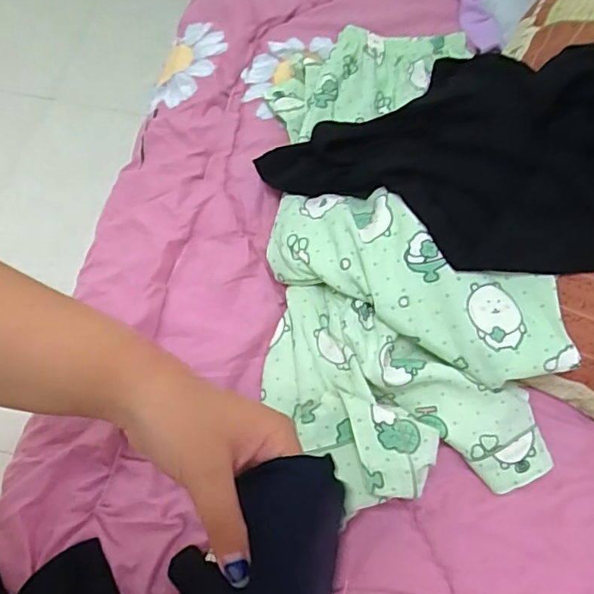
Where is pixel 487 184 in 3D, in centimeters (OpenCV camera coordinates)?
(15.9, -9.4, 46.0)

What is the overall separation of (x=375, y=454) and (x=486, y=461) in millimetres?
103

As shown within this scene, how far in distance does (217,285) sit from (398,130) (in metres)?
0.244

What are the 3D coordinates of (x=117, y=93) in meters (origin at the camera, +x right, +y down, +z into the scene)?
(-0.415, -0.469, 1.262)

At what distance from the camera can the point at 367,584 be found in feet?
1.474

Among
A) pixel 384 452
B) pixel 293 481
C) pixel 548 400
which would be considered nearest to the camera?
pixel 293 481

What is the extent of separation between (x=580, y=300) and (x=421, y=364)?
0.142 m

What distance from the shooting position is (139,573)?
0.449 meters

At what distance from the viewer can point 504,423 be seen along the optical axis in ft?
1.533

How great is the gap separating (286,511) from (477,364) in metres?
0.255

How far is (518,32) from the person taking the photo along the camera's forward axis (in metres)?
0.566

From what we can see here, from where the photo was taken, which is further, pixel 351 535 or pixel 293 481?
pixel 351 535

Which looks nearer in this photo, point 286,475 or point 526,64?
point 286,475

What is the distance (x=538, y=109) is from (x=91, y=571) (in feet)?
1.750

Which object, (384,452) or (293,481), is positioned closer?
(293,481)

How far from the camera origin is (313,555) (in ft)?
0.843

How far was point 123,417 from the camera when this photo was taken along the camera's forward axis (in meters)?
0.277

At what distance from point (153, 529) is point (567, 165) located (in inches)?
18.00

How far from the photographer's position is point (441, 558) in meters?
0.459

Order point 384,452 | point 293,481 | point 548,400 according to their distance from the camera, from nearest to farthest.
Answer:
point 293,481, point 384,452, point 548,400

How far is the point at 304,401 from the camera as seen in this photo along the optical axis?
486mm

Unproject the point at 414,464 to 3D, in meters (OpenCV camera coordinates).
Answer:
(0.094, 0.134, 0.438)

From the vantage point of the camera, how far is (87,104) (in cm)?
126.8
